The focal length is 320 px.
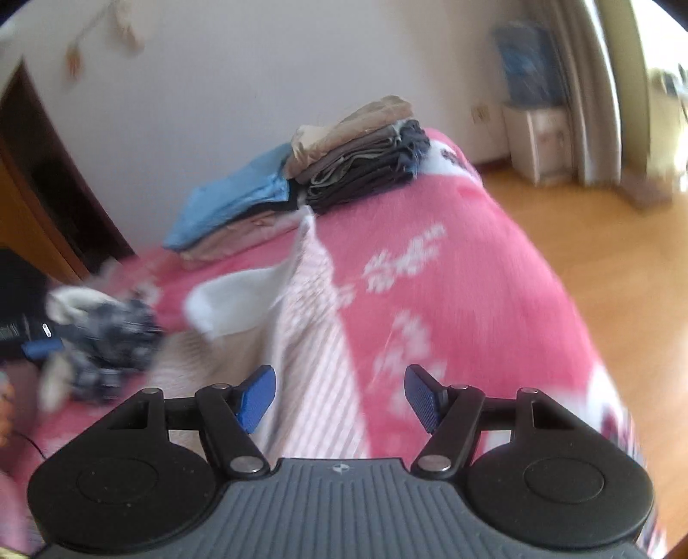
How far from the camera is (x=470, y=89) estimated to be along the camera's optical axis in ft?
3.597

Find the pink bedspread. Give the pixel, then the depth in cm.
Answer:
(451, 279), 32.2 cm

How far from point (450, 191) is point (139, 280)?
2.419ft

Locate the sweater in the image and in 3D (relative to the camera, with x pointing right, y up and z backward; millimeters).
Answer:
(309,343), at (-31, -38, -299)

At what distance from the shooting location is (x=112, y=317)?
43.5 centimetres

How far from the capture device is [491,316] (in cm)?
27.3

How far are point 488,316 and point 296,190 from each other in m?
0.408

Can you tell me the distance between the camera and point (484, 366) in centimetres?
24.3

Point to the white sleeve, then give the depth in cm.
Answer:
[232,301], 40.0 cm

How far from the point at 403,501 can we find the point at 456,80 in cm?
149.3

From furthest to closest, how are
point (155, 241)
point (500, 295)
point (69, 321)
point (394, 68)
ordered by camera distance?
point (155, 241) → point (394, 68) → point (69, 321) → point (500, 295)

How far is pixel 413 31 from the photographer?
0.945 meters

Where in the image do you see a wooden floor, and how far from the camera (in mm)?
(601, 240), 875 mm

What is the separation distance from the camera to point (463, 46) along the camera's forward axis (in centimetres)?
96.2

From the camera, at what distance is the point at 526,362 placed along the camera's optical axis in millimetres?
231

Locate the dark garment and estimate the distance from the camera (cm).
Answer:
(112, 343), 42.5 cm

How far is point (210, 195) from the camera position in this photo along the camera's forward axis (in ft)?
1.933

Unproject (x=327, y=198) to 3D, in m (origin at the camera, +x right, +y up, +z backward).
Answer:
(-0.027, 0.183, -0.547)

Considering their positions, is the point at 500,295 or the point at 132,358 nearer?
the point at 500,295

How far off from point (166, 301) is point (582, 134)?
1.470 meters

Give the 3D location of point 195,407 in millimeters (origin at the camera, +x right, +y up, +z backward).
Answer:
(-45, -32, -88)

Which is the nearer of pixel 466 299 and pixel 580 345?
pixel 580 345
